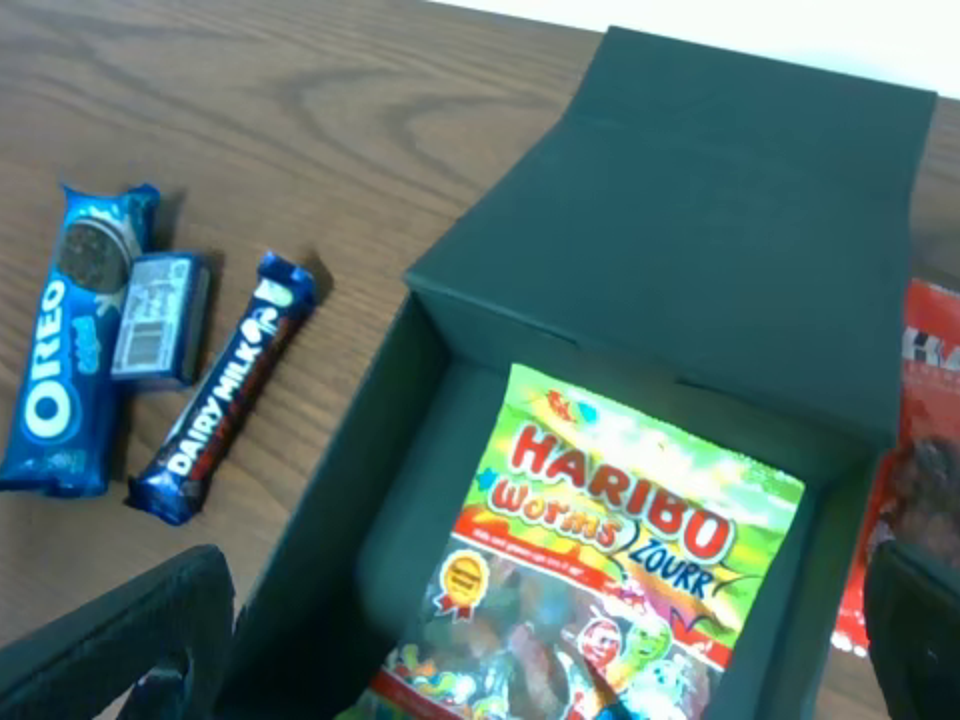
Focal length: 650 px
<question>Find the depth of the box at <671, 267>. A rough figure will do.</question>
<answer>29 centimeters</answer>
<question>Is the target, the box at <671, 267>, left or right of where the fingers are?</question>
<answer>Right</answer>
<question>What lateral correction lines the TCP up with the dark blue packet at <71, 397>? A rough figure will do.</question>
<answer>Left: 24 centimeters</answer>
<question>Question for the scene: gripper goes 10 centimeters ahead in its facing direction — is the dark blue packet at <71, 397> still beyond it? Yes or no?</question>
<answer>Yes</answer>
